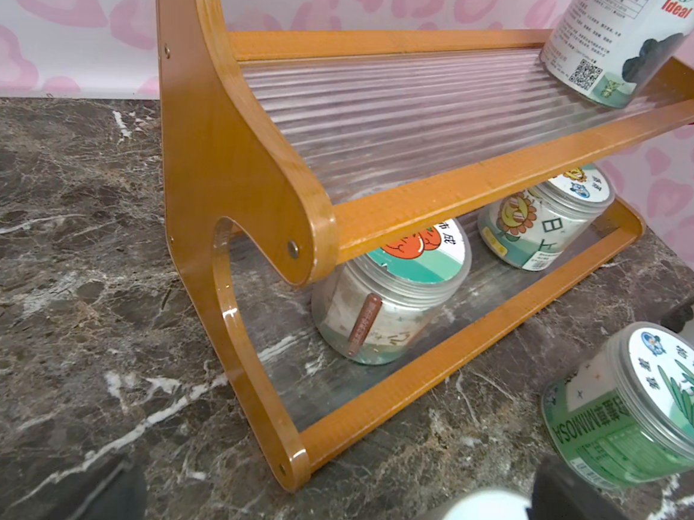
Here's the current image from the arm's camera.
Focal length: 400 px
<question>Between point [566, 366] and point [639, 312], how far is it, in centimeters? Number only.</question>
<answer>15</answer>
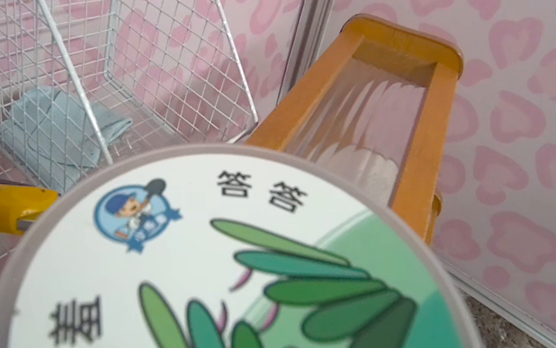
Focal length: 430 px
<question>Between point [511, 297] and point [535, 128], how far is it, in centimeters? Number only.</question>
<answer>25</answer>
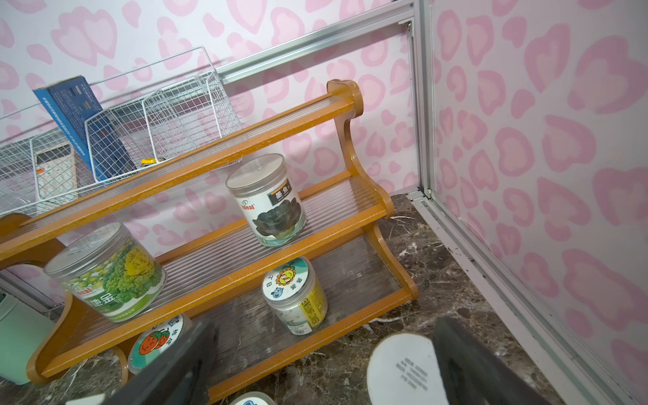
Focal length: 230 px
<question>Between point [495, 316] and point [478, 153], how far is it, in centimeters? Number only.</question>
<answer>26</answer>
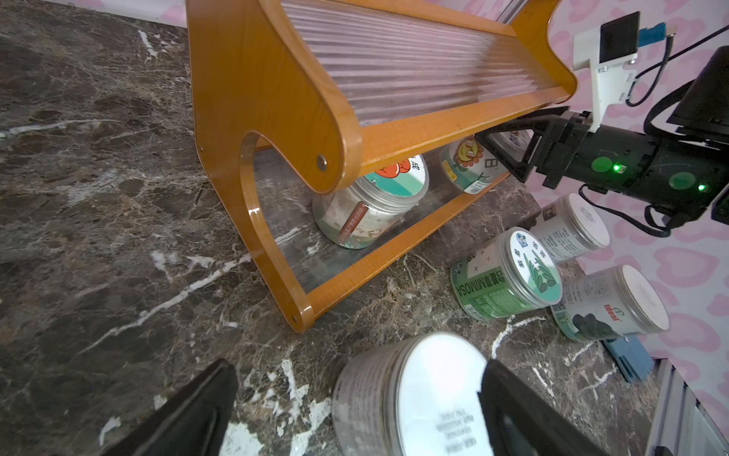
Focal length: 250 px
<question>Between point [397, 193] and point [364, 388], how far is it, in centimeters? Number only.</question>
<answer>13</answer>
